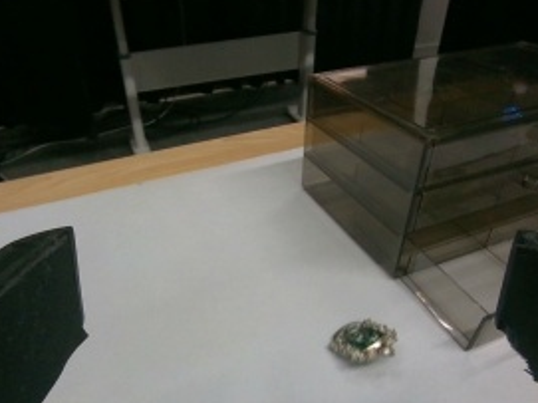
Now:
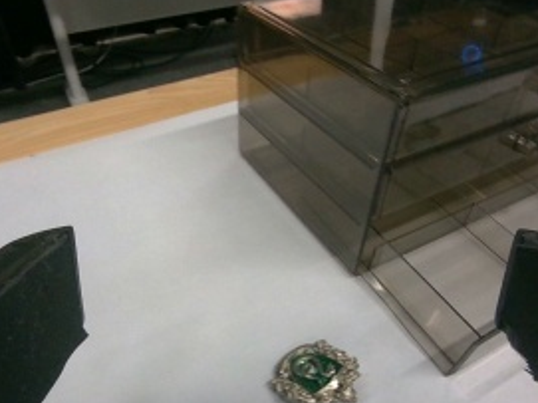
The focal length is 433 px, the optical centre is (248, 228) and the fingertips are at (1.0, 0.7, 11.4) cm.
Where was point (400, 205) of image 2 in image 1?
[430, 222]
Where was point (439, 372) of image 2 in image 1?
[460, 347]
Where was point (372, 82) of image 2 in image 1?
[408, 131]
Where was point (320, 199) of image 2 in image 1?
[369, 221]
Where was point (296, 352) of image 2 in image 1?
[349, 326]
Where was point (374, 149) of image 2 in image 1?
[409, 178]
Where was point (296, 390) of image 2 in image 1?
[349, 348]
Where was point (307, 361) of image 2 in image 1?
[357, 331]
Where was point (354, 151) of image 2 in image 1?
[396, 181]
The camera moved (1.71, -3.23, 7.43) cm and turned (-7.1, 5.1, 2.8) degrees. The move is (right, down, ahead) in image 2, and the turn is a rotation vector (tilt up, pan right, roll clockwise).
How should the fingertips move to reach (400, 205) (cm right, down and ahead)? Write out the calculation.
In image 1: (430, 222)
Lens distortion: small
With the camera's turn undone = (430, 222) rotated by (7.1, -5.1, -2.8) degrees = (386, 161)
Shift in y = 161 − 205 = -44 px
Pixels from centre = 161 − 228 = -67 px
Depth = (focal length × move down − pixels from centre × move ahead) ÷ shift = (433 × (-3.23) − (-67) × 7.43) ÷ (-44) = (-1398.59 − (-497.81)) ÷ (-44) = -900.78 ÷ (-44) = 20.5 cm
Right of the camera = (x − centre x) × depth ÷ focal length = (400 − 248) × 20.5 ÷ 433 = 7.2 cm
Down from the camera = (y − centre y) × depth ÷ focal length = (205 − 228) × 20.5 ÷ 433 = -1.1 cm
From the fingertips = (right, down, depth) − fingertips = (7.2, -1.1, 20.5) − (1.0, 0.7, 11.4) = (6.2, -1.8, 9.1) cm
Would closing now pinch that exact spot? no
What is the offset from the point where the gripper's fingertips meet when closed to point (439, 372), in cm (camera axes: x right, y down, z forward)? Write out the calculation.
In image 1: (460, 347)
Lens distortion: small
With the camera's turn undone = (460, 347) rotated by (7.1, -5.1, -2.8) degrees = (414, 279)
Shift in y = 279 − 372 = -93 px
Pixels from centre = 279 − 228 = 51 px
Depth = (focal length × move down − pixels from centre × move ahead) ÷ shift = (433 × (-3.23) − 51 × 7.43) ÷ (-93) = (-1398.59 − 378.93) ÷ (-93) = -1777.52 ÷ (-93) = 19.1 cm
Right of the camera = (x − centre x) × depth ÷ focal length = (439 − 248) × 19.1 ÷ 433 = 8.4 cm
Down from the camera = (y − centre y) × depth ÷ focal length = (372 − 228) × 19.1 ÷ 433 = 6.4 cm
From the fingertips = (right, down, depth) − fingertips = (8.4, 6.4, 19.1) − (1.0, 0.7, 11.4) = (7.4, 5.7, 7.7) cm
Would closing now pinch that exact spot? no
